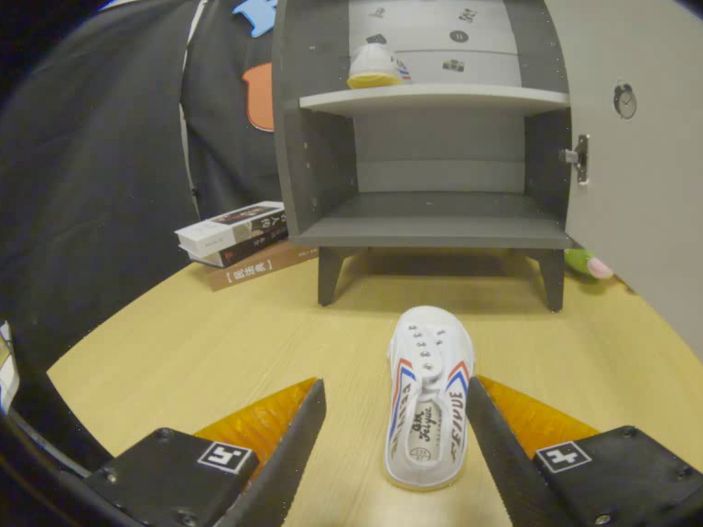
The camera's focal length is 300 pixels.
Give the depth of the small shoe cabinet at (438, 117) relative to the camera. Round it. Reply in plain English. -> Around 45 centimetres.
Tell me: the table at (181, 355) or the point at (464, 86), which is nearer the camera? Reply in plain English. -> The nearer one is the point at (464, 86).
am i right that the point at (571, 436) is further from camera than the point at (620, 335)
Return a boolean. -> false
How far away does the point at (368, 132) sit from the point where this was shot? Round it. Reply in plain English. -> Estimated at 51 centimetres.
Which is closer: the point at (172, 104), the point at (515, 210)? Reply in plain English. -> The point at (515, 210), by the look of it.
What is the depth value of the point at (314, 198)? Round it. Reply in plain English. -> The point at (314, 198) sits about 39 centimetres away.
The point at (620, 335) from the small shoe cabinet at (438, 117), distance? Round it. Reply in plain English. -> My estimate is 48 centimetres.
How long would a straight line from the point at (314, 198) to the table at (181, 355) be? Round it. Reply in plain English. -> It comes to 30 centimetres.
